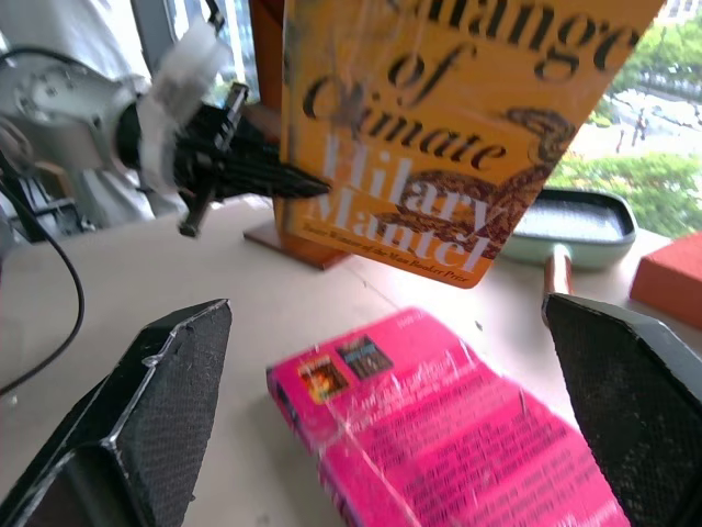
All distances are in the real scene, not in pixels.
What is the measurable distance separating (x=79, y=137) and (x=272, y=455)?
0.25 metres

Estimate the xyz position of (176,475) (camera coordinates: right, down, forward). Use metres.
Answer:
(-0.028, 0.035, 0.070)

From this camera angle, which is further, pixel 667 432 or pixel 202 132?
pixel 202 132

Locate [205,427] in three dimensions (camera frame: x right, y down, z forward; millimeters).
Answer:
(-27, 32, 83)

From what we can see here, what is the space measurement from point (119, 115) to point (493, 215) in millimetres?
243

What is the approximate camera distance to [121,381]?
64 mm

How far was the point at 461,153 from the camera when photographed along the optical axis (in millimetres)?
233

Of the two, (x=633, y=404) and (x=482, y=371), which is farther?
(x=482, y=371)

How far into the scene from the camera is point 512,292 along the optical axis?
0.46 m

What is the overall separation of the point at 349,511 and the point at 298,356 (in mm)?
125

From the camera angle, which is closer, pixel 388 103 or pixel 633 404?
pixel 633 404

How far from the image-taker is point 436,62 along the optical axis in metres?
0.20

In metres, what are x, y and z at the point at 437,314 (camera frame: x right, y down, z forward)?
(0.090, 0.050, 0.425)

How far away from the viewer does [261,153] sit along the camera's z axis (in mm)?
273

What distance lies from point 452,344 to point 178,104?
25.5 centimetres

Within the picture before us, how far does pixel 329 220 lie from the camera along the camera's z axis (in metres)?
0.29

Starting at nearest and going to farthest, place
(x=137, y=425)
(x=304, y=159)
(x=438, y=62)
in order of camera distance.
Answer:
(x=137, y=425)
(x=438, y=62)
(x=304, y=159)

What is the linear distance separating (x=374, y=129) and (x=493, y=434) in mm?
200

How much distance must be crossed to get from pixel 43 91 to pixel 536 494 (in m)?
0.38

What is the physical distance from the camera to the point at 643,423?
2.66 inches

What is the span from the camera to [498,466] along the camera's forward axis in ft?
0.83

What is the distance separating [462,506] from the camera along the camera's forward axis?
23.2cm

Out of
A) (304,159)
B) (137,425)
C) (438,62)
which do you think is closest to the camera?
(137,425)
